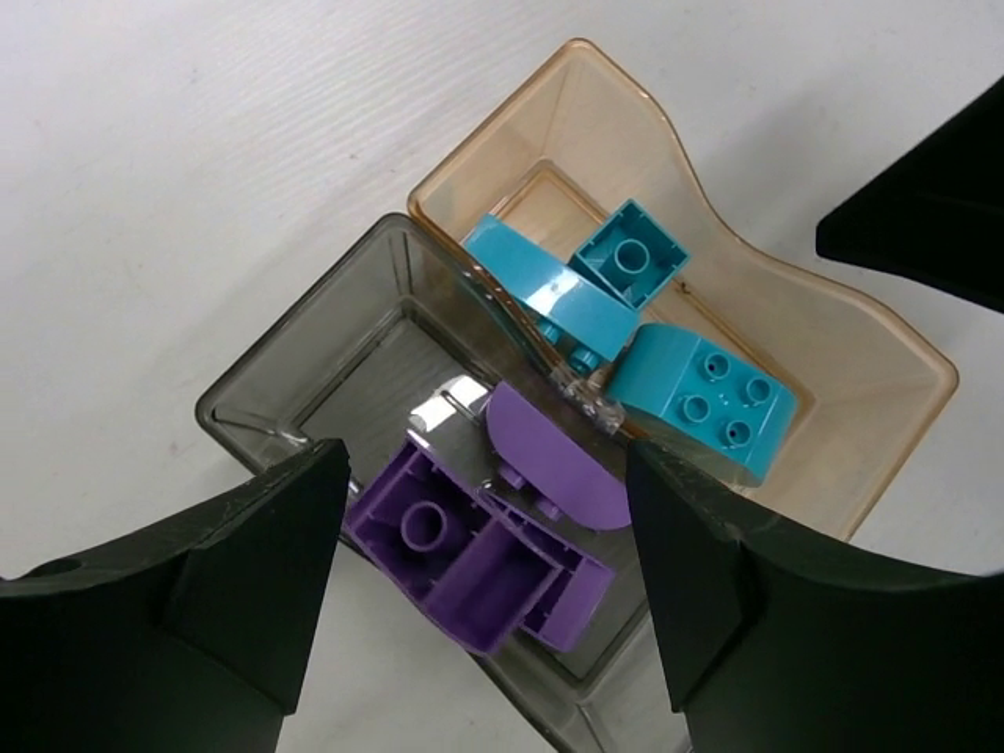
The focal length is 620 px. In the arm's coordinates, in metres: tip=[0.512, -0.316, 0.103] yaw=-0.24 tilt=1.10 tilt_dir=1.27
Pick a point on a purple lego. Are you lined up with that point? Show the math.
Purple lego: pixel (542, 458)
Going straight down, the gripper lands at: (468, 472)
Offset right in the image ≈ 0.022 m
Offset up in the image ≈ 0.002 m
Image right, in the arm's axes = (cos(yaw), sin(yaw)) = (cos(-0.24), sin(-0.24)) = (0.971, -0.238)
Image up, in the arm's axes = (-sin(yaw), cos(yaw)) = (0.238, 0.971)
Move = offset right × image right + offset up × image up = 0.022 × (0.971, -0.238) + 0.002 × (0.238, 0.971) = (0.022, -0.003) m
Goal = tip + move = (0.512, -0.316) + (0.022, -0.003) = (0.534, -0.319) m
Length of the move = √(0.022² + (-0.003)²) = 0.022 m
Lined up (within 0.02 m)? 0.022 ≥ 0.02, so no
